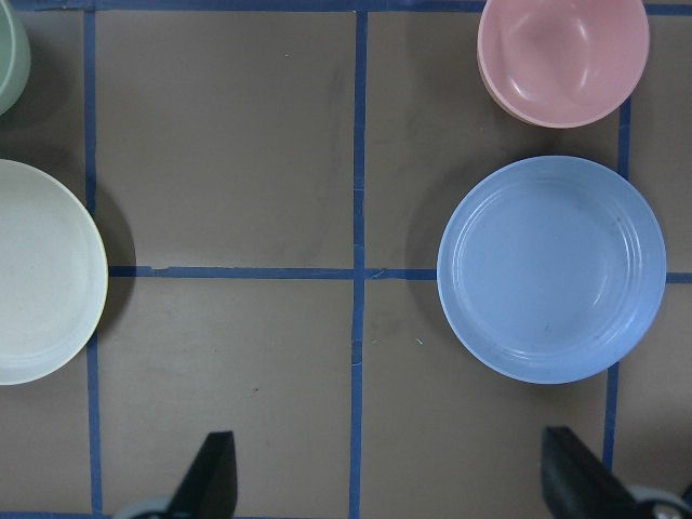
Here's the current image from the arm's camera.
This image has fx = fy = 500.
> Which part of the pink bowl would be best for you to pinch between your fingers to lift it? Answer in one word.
Rim
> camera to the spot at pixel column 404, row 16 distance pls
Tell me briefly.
The camera is separated from the spot at pixel column 404, row 16 by 449 millimetres.
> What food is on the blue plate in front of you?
None; the blue plate is empty.
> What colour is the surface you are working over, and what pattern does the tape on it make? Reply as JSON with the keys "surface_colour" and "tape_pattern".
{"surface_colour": "greyish brown", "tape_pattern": "grid"}
